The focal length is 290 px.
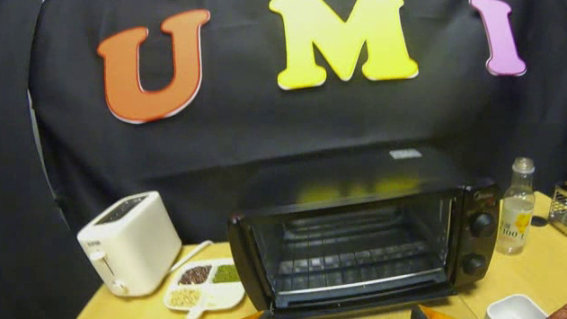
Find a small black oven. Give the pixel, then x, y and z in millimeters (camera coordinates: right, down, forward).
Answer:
(361, 246), at (121, 156, 420)

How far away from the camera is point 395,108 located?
2.056 ft

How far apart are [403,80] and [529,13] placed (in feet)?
1.773

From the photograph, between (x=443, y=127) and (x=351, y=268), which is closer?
(x=351, y=268)

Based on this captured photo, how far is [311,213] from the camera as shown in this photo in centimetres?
29.3

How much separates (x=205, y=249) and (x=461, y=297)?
19.88 inches

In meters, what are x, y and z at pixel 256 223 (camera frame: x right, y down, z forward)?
(-0.031, 0.077, 0.301)

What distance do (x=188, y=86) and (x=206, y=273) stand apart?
1.470ft

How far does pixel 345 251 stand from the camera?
0.415 m

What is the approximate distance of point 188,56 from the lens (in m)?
0.607

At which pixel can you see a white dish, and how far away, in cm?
(518, 316), 21.5 cm

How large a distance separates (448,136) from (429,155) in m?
0.296

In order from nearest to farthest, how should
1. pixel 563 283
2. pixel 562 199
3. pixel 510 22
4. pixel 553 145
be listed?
pixel 563 283
pixel 562 199
pixel 510 22
pixel 553 145

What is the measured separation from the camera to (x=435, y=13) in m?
0.569

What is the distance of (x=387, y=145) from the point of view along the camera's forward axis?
64.0cm

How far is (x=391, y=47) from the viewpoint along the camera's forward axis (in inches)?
23.79

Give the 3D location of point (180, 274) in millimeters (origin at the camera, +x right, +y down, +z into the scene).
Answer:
(-201, 228, 467)

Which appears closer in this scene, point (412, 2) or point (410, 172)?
point (410, 172)

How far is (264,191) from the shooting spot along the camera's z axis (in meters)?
0.368
